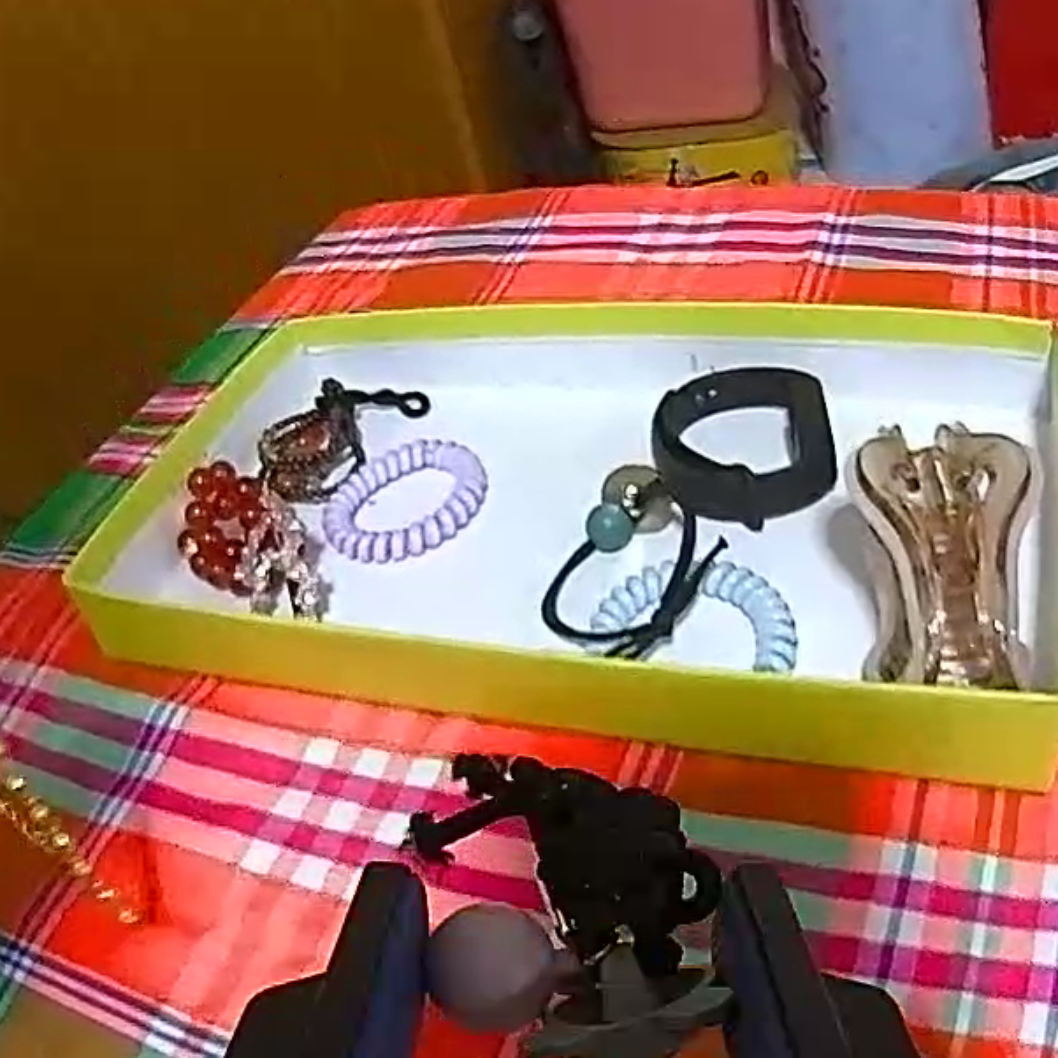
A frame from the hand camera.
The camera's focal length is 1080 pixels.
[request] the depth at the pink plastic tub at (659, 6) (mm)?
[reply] Roughly 885 mm.
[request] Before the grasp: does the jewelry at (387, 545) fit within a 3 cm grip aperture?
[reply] No.
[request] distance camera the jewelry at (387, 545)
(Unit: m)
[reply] Roughly 0.331 m.
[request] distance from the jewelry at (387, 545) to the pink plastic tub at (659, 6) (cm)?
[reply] Roughly 79.5 cm.
